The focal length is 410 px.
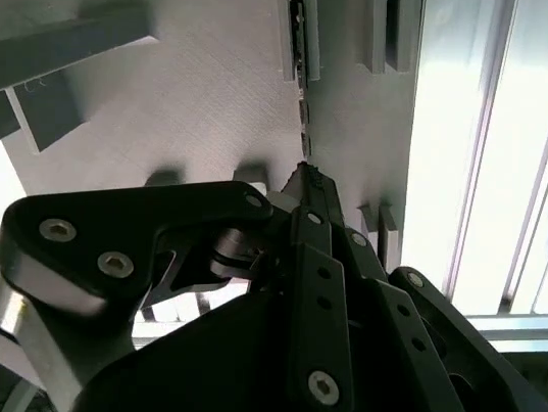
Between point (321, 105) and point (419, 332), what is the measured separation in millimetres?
129

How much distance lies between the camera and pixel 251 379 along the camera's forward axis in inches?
2.73

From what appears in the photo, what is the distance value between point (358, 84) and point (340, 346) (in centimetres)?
14.2

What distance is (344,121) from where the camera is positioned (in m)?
0.197

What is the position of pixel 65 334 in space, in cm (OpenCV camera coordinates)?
(-3.7, 2.3, 7.2)

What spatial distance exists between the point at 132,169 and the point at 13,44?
0.392ft

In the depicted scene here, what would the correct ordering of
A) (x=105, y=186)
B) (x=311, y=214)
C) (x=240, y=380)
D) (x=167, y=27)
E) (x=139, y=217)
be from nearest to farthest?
(x=240, y=380), (x=139, y=217), (x=311, y=214), (x=167, y=27), (x=105, y=186)

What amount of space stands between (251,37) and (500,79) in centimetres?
11.8

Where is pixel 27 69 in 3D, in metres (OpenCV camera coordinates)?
(-0.060, -0.033, 0.099)

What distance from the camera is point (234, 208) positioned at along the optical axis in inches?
4.34

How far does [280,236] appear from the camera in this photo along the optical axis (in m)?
0.116

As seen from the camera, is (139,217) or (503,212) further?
(503,212)

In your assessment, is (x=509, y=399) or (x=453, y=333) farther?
(x=453, y=333)

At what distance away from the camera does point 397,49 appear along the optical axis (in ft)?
0.519

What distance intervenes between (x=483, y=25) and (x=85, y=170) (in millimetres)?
206

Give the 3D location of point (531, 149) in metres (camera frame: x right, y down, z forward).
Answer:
(0.133, -0.029, 0.205)

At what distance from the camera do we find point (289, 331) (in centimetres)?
7.6

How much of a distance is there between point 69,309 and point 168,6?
5.76 inches

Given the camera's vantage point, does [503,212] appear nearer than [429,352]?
No

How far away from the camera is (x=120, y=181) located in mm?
218

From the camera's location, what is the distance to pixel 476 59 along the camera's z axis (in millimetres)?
186

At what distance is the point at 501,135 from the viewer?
0.203 meters

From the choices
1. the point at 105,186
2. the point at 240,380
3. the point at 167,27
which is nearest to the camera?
the point at 240,380
